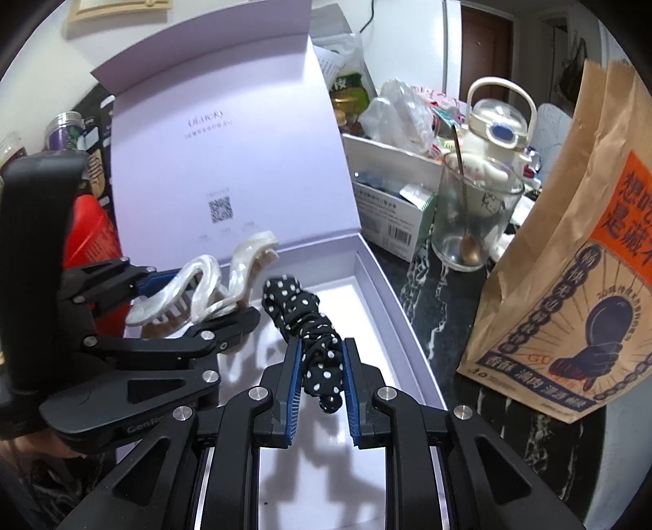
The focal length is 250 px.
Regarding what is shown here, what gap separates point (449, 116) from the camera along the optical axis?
43.2cm

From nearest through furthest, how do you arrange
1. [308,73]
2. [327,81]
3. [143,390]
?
1. [143,390]
2. [308,73]
3. [327,81]

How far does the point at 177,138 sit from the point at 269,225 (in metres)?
0.123

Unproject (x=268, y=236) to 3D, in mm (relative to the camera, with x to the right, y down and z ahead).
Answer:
(-39, -31, 181)

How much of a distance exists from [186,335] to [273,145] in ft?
0.524

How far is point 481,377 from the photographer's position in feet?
0.525

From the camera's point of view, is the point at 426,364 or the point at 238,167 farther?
the point at 238,167

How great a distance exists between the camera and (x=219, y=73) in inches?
6.42

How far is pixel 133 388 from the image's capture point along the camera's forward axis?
7.1 cm

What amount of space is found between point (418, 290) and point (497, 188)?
151 mm

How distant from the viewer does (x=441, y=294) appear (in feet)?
0.758

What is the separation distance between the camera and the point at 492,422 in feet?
0.475

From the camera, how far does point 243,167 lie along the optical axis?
18.5cm

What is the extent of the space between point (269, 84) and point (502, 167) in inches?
10.08

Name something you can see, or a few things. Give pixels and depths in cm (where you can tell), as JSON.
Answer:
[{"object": "white jug", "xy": [497, 134], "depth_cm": 19.4}, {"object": "spoon", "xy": [469, 249], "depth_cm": 22.4}, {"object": "white carton", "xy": [391, 220], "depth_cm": 23.9}, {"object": "open lilac box", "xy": [383, 281], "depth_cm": 17.9}, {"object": "brown paper bag", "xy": [571, 244]}, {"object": "black marble table", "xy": [432, 293], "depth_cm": 23.3}]

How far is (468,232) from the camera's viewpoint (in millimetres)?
210

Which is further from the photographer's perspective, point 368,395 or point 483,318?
point 483,318

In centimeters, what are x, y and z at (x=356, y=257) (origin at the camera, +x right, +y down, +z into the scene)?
(3.2, -1.9, 22.5)
